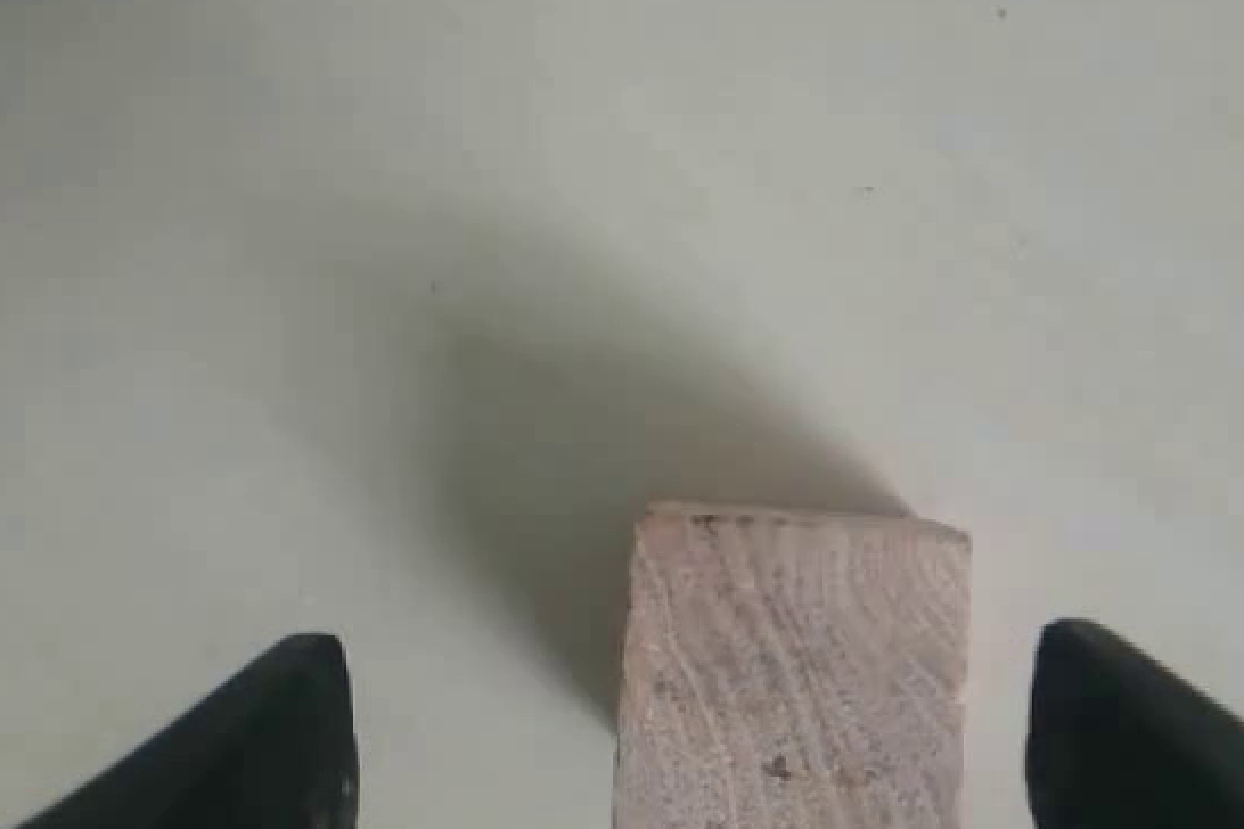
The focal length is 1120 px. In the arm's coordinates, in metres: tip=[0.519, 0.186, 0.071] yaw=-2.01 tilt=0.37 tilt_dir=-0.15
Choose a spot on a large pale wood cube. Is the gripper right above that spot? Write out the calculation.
Large pale wood cube: at (796, 641)
Where the gripper would land: (713, 631)
Offset right in the image ≈ 0.012 m
Offset up in the image ≈ -0.001 m
Image right, in the arm's axes = (cos(yaw), sin(yaw)) = (cos(-2.01), sin(-2.01)) = (-0.425, -0.905)
Image up, in the arm's axes = (-sin(yaw), cos(yaw)) = (0.905, -0.425)
Move = offset right · image right + offset up · image up = 0.012 · (-0.425, -0.905) + (-0.001) · (0.905, -0.425) = (-0.006, -0.010) m
Target = tip + move = (0.519, 0.186) + (-0.006, -0.010) = (0.513, 0.176) m
Distance to move = √((-0.006)² + (-0.010)²) = 0.012 m
Lined up (within 0.02 m)? 0.012 < 0.02, so yes
